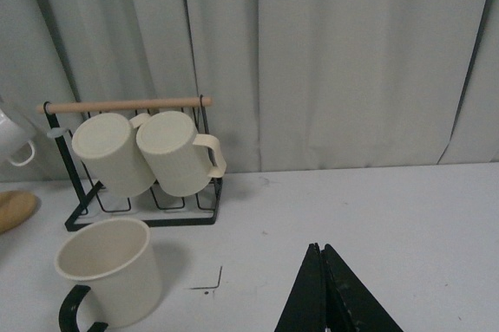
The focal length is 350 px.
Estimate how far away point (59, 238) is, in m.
0.51
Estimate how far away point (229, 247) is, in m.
0.48
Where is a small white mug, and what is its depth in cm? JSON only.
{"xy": [102, 142], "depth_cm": 42.4}
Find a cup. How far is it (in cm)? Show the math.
Position in the image: (107, 259)
Opposite edges: (92, 224), (115, 327)
Apparent size = sqrt((115 - 92)^2 + (327 - 224)^2) = 106 px
Real size: about 11.5 cm
Depth = focal length * real size / apparent size = 350 * 11.5 / 106 = 38.0 cm
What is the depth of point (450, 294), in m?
0.40
